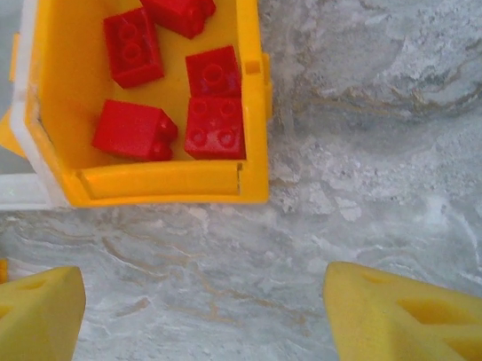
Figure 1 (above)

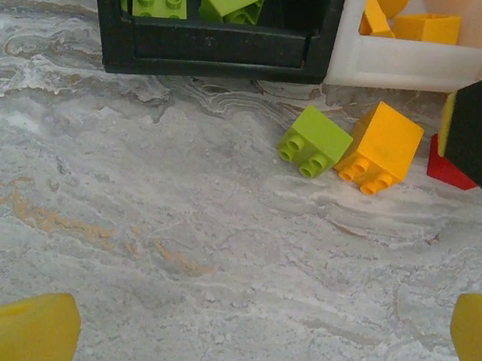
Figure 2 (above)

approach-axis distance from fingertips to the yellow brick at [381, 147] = 127 millimetres
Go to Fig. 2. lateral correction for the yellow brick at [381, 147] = 65 millimetres right
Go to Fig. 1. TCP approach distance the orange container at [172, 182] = 98 millimetres
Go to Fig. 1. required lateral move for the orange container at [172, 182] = Left
